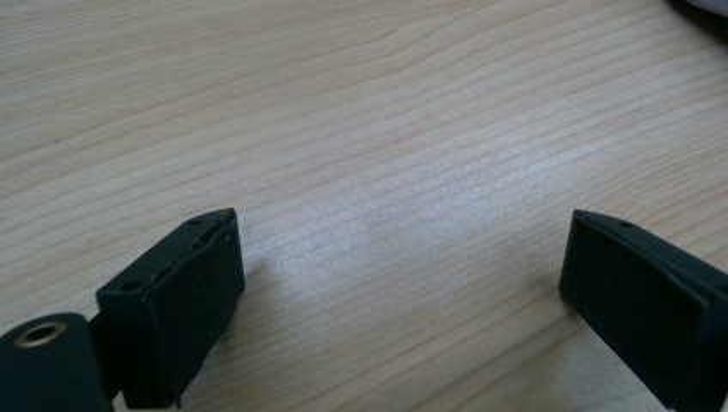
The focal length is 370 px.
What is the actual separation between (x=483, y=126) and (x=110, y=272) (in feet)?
0.400

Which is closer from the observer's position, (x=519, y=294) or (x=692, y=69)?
(x=519, y=294)

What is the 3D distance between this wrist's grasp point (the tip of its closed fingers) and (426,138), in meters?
0.034

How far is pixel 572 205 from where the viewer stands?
11.2 centimetres

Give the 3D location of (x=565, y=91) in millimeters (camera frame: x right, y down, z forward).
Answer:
(72, -41, 133)

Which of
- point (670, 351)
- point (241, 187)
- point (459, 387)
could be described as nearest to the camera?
point (670, 351)

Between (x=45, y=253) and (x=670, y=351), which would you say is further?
(x=45, y=253)

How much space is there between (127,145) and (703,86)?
203 millimetres

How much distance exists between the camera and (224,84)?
0.135 metres

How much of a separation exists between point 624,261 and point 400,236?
5.4 cm

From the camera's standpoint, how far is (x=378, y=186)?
11.5 cm

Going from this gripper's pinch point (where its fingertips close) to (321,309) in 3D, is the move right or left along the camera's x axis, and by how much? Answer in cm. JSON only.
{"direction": "left", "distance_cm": 2.1}

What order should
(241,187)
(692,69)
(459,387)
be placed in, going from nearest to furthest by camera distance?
(459,387) → (241,187) → (692,69)

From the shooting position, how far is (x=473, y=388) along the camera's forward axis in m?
0.089

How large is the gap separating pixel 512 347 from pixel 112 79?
160mm

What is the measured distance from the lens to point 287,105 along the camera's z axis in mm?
131

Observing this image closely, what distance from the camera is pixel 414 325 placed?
0.096 metres

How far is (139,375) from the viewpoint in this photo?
0.061 m

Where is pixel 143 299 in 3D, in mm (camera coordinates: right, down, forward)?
(-34, 14, 57)

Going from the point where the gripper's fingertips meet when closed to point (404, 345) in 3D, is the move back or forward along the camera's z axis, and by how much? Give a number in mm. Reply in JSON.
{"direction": "back", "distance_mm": 20}

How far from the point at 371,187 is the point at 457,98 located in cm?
4.8

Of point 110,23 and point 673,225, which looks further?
point 110,23

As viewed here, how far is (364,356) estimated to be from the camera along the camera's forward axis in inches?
3.64

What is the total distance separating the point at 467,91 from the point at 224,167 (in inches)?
3.46

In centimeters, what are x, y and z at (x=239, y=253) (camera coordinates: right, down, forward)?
(-2.9, 1.1, 8.6)

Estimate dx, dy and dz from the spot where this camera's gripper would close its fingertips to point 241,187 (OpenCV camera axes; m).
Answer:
(-0.048, -0.013, 0.002)

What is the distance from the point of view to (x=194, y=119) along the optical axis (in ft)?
0.419
